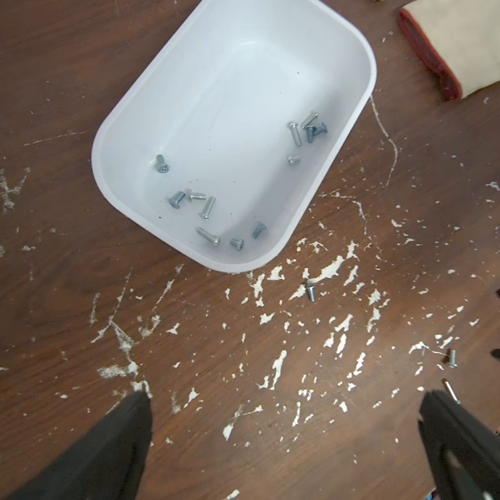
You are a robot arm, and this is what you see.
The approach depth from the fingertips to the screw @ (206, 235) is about 7.1 in.
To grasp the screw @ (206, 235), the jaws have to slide left.
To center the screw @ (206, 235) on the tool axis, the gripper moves 2.9 in to the left and 0.9 in down.
